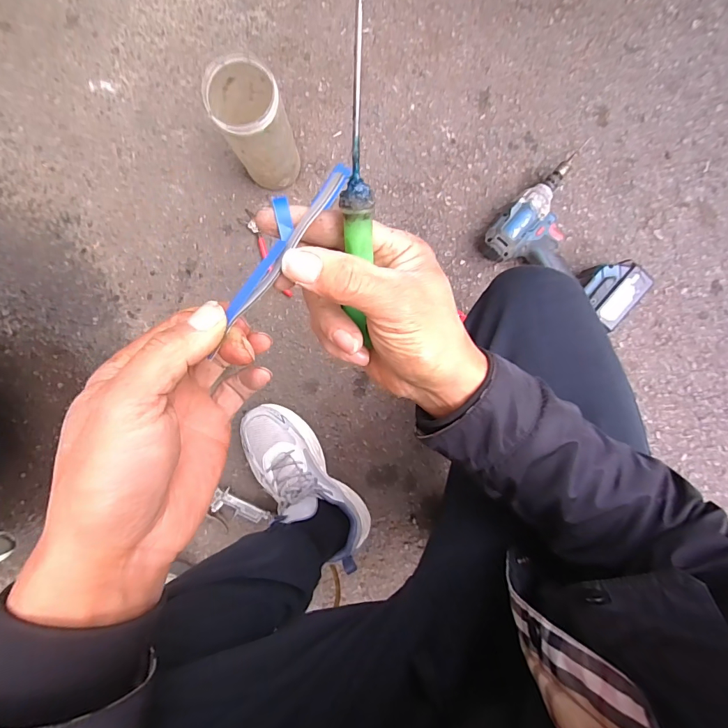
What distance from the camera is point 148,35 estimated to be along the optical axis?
611mm

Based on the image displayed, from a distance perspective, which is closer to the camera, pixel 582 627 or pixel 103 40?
pixel 582 627

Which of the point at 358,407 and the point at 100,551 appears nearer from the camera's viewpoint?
the point at 100,551

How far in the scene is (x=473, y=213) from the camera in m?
0.652

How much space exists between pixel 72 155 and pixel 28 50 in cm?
16.4

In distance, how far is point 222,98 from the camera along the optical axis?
1.606ft

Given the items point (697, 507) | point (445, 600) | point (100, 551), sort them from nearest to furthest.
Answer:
point (100, 551)
point (697, 507)
point (445, 600)

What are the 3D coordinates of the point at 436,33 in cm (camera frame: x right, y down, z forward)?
(11.3, -51.8, 62.1)

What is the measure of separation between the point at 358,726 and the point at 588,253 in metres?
0.698

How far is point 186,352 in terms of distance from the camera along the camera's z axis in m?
0.185

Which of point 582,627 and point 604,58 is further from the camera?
point 604,58

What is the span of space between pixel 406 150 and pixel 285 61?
23.3cm

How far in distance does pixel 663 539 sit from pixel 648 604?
0.205 ft

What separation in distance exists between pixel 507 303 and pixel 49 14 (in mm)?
810

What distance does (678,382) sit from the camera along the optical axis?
68.8cm

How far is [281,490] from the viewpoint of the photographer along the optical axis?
1.916 ft

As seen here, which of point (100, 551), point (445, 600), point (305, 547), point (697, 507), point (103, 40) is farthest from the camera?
point (103, 40)

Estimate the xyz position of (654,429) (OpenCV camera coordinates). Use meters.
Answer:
(0.514, 0.115, 0.702)

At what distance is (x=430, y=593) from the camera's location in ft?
1.155

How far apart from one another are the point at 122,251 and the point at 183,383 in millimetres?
538

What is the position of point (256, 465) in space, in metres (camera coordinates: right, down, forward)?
(-0.170, 0.161, 0.628)

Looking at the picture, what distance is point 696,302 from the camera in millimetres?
678

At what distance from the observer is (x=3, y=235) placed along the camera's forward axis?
25.01 inches
